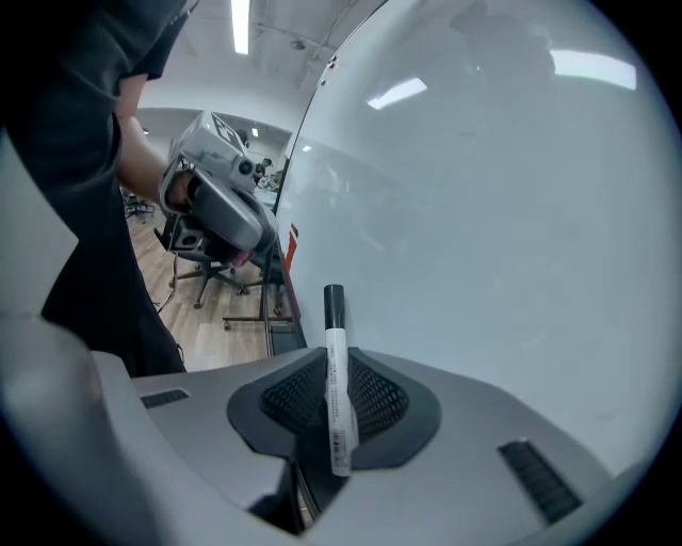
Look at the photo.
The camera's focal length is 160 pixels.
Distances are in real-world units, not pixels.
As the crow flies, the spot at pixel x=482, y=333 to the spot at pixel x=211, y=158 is 27.3 centimetres.
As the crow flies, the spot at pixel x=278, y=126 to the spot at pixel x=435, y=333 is 404.3 centimetres.
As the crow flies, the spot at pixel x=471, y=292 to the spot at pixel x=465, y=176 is 7.9 centimetres.
